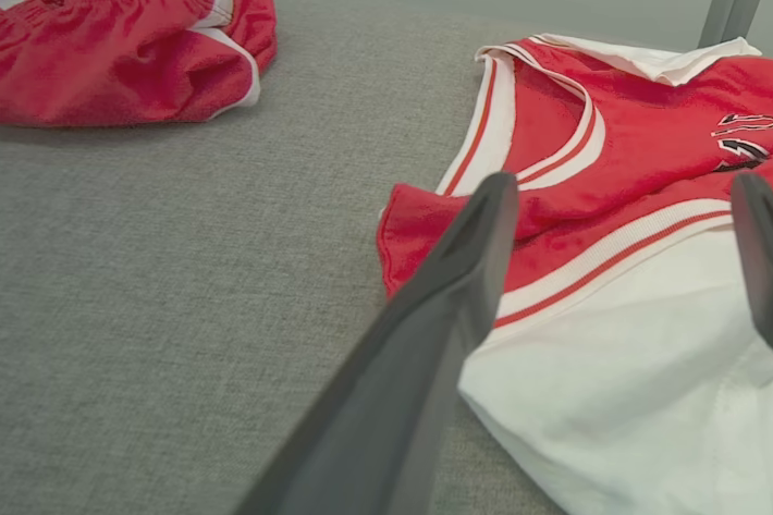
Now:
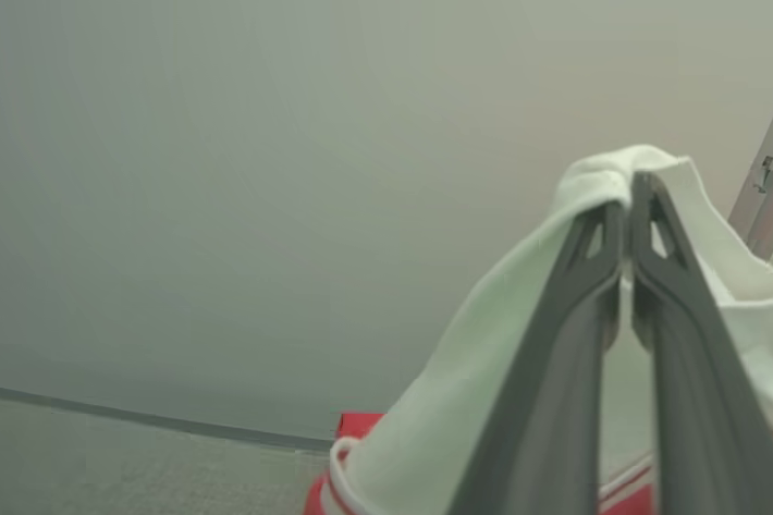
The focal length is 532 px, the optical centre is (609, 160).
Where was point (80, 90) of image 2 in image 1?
out of view
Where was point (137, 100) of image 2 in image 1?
out of view
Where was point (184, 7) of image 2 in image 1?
out of view
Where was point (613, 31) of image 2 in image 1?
out of view
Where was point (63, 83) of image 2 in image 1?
out of view
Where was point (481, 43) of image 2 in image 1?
out of view
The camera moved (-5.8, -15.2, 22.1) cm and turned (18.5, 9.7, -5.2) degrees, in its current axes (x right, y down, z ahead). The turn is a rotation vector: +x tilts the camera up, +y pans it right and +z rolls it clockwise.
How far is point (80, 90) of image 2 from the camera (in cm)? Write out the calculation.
Same point in image 1: out of view, so can't triangulate
Estimated depth ≈ 40.0 cm
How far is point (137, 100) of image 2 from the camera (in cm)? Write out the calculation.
Same point in image 1: out of view, so can't triangulate
Estimated depth ≈ 41.0 cm
